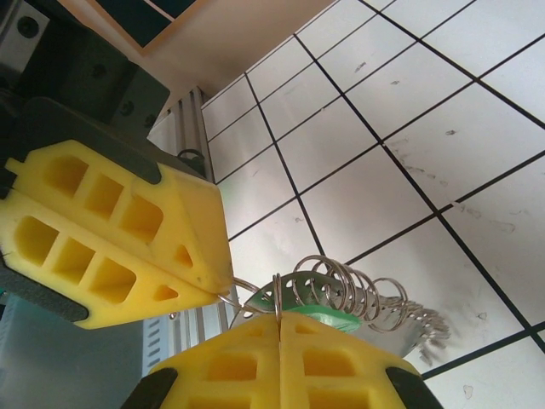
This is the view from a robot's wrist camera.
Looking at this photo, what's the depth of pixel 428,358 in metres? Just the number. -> 0.222
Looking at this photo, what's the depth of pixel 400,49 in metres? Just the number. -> 0.384
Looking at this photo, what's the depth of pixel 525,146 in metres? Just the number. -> 0.254
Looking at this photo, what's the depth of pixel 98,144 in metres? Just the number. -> 0.088
